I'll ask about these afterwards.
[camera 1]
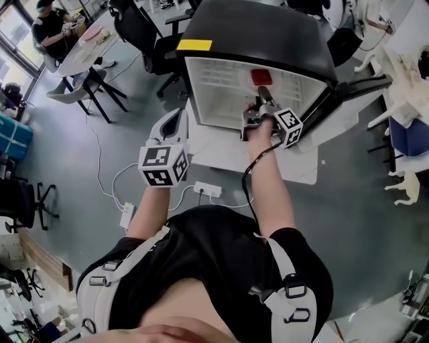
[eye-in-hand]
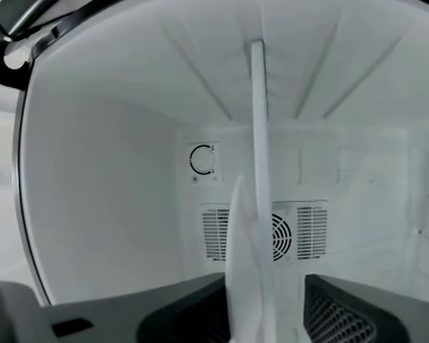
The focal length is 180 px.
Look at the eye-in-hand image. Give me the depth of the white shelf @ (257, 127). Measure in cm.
10.3

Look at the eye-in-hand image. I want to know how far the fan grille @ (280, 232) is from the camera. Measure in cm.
24.7

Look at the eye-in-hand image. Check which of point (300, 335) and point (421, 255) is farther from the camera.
point (300, 335)

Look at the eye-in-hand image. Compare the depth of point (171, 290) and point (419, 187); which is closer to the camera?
point (171, 290)

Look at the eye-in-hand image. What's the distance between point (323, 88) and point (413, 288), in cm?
36.0

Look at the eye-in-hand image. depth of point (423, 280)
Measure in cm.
11.8

